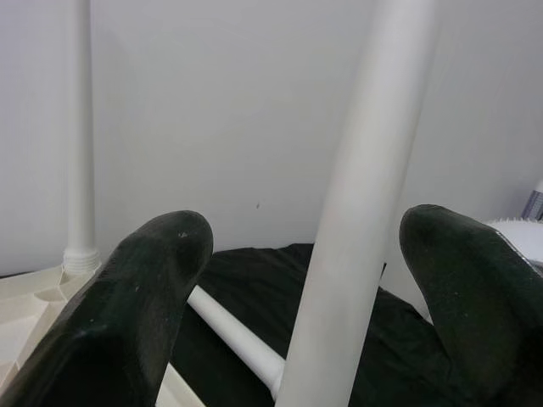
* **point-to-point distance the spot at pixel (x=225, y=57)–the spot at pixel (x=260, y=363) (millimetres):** 473
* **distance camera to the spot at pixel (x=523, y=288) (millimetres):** 60
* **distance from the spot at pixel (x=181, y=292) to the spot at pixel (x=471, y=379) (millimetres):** 65
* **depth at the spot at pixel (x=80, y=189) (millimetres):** 494
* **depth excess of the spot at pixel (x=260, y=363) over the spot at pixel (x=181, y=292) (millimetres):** 310
